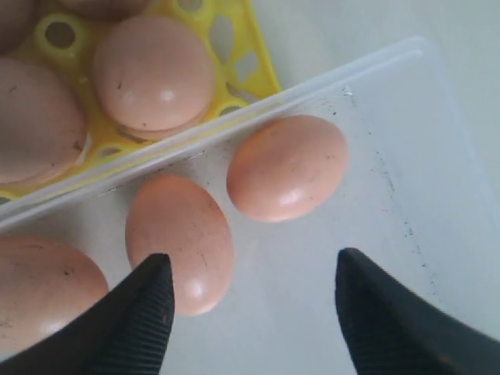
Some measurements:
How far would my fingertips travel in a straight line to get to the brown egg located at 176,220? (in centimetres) 4.3
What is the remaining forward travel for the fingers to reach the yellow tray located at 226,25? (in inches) 3.2
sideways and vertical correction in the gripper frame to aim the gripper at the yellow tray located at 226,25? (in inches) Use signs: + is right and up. -0.4, 2.9
